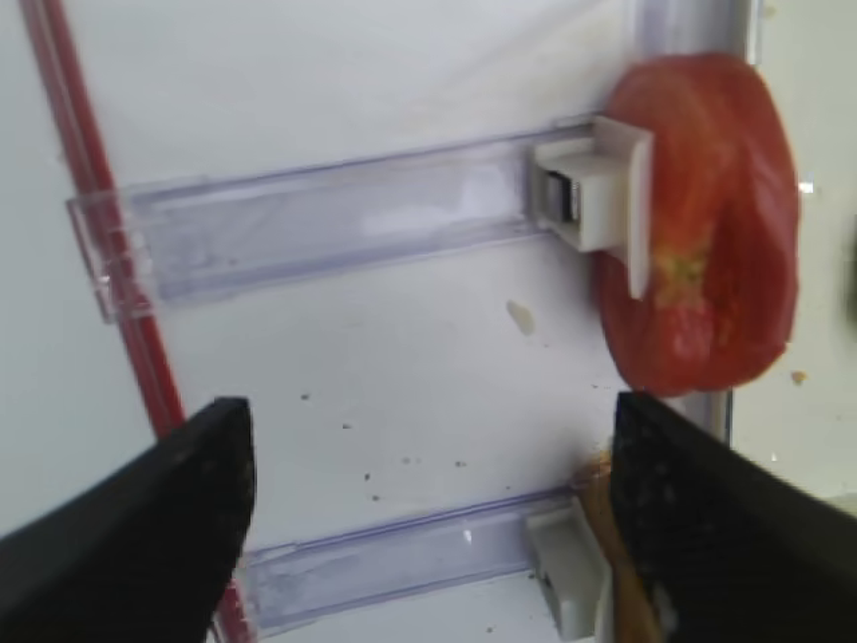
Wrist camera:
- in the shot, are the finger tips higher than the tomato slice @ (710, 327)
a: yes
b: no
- b: no
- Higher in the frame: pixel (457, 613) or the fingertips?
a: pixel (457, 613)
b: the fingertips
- b: the fingertips
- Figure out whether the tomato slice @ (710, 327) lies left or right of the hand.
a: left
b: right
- b: right
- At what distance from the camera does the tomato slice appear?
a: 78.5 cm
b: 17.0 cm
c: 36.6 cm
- b: 17.0 cm
